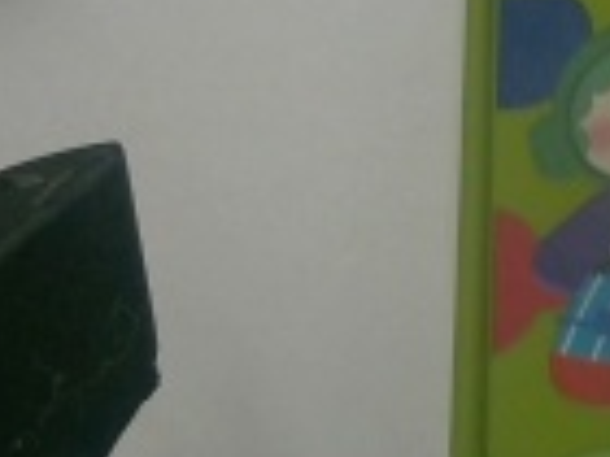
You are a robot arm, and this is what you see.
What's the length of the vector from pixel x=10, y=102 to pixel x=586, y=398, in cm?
Approx. 17.5 cm

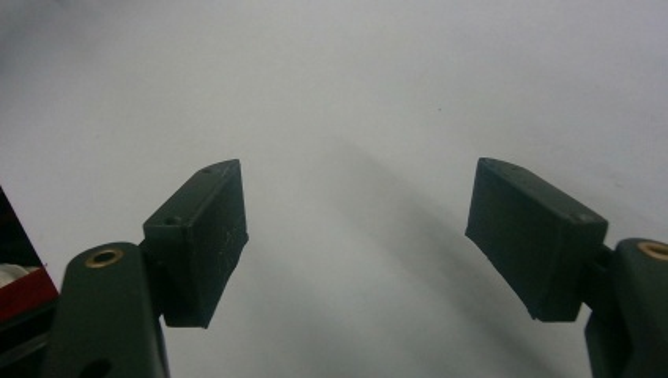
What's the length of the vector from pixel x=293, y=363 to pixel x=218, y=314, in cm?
Approx. 4.1 cm

